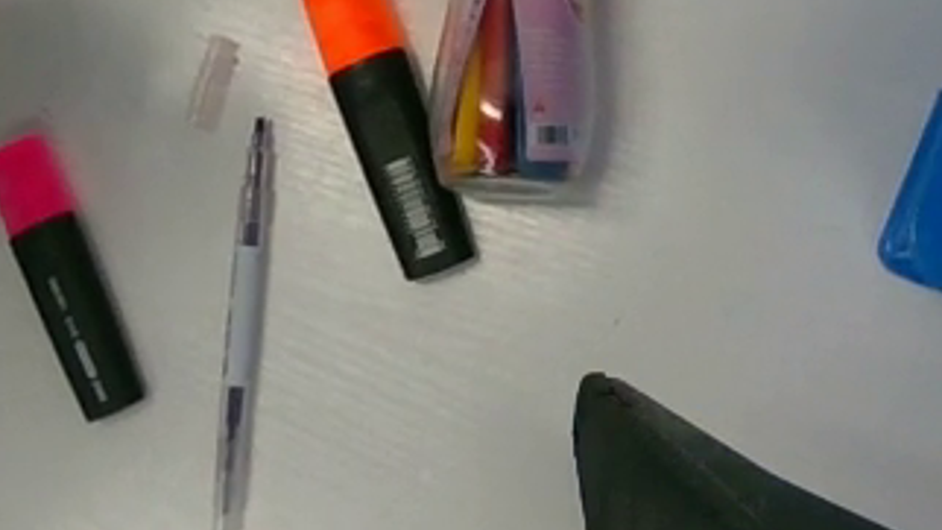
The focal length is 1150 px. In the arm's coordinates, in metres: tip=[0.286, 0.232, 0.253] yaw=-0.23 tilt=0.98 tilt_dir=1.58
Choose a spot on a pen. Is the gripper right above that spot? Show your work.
Pen: pixel (258, 183)
Spot straight below the gripper: (545, 363)
Offset right in the image ≈ -0.097 m
Offset up in the image ≈ 0.062 m
Image right, in the arm's axes = (cos(yaw), sin(yaw)) = (cos(-0.23), sin(-0.23)) = (0.974, -0.228)
Image up, in the arm's axes = (-sin(yaw), cos(yaw)) = (0.228, 0.974)
Move = offset right × image right + offset up × image up = -0.097 × (0.974, -0.228) + 0.062 × (0.228, 0.974) = (-0.080, 0.083) m
Goal = tip + move = (0.286, 0.232) + (-0.080, 0.083) = (0.206, 0.315) m
Distance to move = √((-0.080)² + 0.083²) = 0.115 m
Lined up (within 0.02 m)? 0.115 ≥ 0.02, so no
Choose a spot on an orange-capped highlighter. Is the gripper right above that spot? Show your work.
Orange-capped highlighter: pixel (349, 1)
Spot straight below the gripper: (545, 363)
Offset right in the image ≈ -0.060 m
Offset up in the image ≈ 0.119 m
Image right, in the arm's axes = (cos(yaw), sin(yaw)) = (cos(-0.23), sin(-0.23)) = (0.974, -0.228)
Image up, in the arm's axes = (-sin(yaw), cos(yaw)) = (0.228, 0.974)
Move = offset right × image right + offset up × image up = -0.060 × (0.974, -0.228) + 0.119 × (0.228, 0.974) = (-0.031, 0.130) m
Goal = tip + move = (0.286, 0.232) + (-0.031, 0.130) = (0.255, 0.362) m
Distance to move = √((-0.031)² + 0.130²) = 0.134 m
Lined up (within 0.02 m)? 0.134 ≥ 0.02, so no
